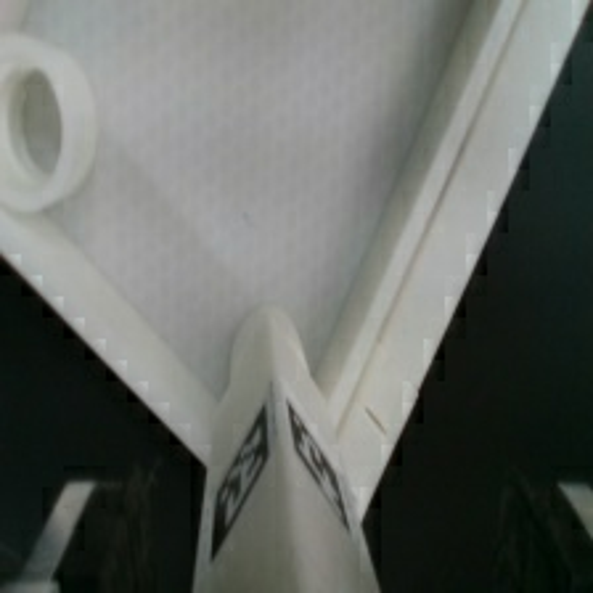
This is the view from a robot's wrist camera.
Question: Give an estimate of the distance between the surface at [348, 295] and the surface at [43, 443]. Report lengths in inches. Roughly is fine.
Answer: 5

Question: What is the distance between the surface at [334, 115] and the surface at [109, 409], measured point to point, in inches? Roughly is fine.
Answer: 5

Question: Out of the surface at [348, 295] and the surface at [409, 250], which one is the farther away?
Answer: surface at [348, 295]

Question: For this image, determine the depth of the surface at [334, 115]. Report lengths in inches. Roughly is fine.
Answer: 7

